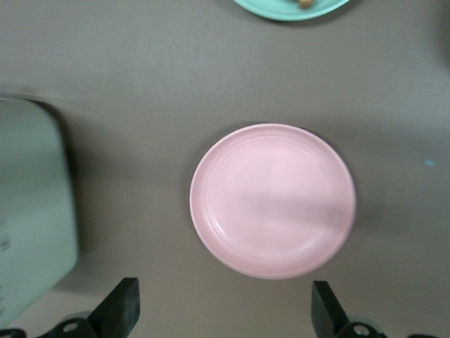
If you had to move the light blue plate @ (281, 11) by hand to line it up with the gripper, which sideways direction in the image would you move it?
Answer: left
Moving left or right — which one takes the gripper toward the pink plate @ (273, 200)?
Answer: right
For reaching the pink plate @ (273, 200), does the light blue plate @ (281, 11) go up or down in the picture?
Answer: down
